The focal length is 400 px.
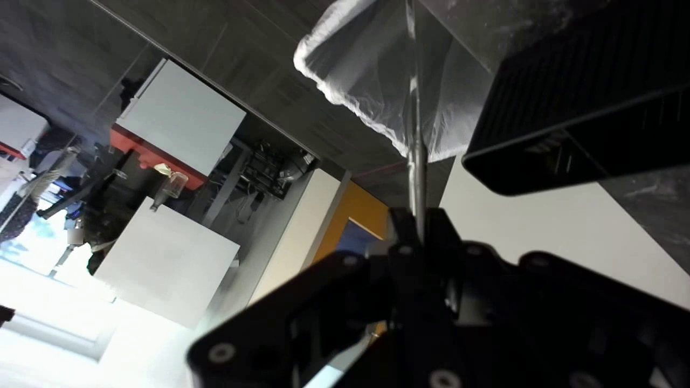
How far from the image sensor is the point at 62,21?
2603 millimetres

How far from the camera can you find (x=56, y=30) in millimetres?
2751

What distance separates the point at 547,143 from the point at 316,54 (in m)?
0.544

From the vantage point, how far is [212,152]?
250.0 cm

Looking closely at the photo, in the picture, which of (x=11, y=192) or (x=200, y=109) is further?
(x=11, y=192)

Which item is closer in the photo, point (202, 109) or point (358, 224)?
point (202, 109)

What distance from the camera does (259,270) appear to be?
258.8cm

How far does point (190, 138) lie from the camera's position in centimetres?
244.7

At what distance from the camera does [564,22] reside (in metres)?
0.318

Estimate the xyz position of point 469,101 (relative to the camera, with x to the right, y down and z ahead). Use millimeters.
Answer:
(244, -188, 794)

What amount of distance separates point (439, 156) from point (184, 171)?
6.423 feet

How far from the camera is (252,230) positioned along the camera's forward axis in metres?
3.229

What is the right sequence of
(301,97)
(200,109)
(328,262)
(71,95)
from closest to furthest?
1. (328,262)
2. (301,97)
3. (200,109)
4. (71,95)

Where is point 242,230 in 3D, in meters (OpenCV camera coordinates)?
(-0.919, 0.317, 3.472)

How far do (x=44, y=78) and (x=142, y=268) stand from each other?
239.9cm

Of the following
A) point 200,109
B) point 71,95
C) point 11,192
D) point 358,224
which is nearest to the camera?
point 200,109

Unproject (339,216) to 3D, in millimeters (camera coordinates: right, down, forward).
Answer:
(-57, 164, 2939)

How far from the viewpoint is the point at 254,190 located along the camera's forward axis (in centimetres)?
357.3

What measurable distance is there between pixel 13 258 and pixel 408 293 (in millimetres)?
6523

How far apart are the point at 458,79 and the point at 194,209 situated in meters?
2.753

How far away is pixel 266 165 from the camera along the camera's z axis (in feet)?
9.869

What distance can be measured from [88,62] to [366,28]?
3.026m
